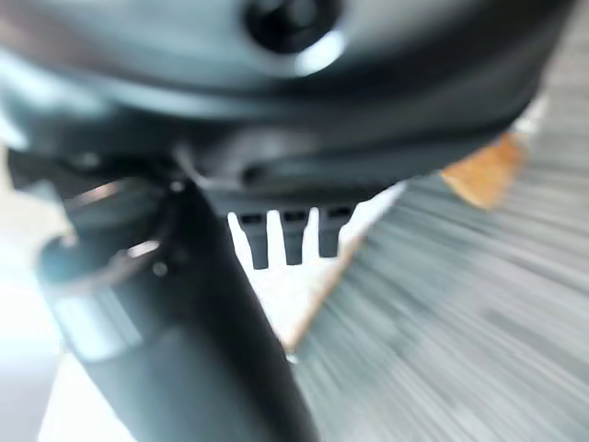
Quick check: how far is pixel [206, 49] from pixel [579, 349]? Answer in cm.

About 71.5 centimetres.

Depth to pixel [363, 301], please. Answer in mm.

About 927 millimetres.

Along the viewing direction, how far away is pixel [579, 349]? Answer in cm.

About 47.9 centimetres.

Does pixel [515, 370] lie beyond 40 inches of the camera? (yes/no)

No.

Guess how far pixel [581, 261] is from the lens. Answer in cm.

About 51.5 centimetres.

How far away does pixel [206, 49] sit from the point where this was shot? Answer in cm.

About 4.6 centimetres.

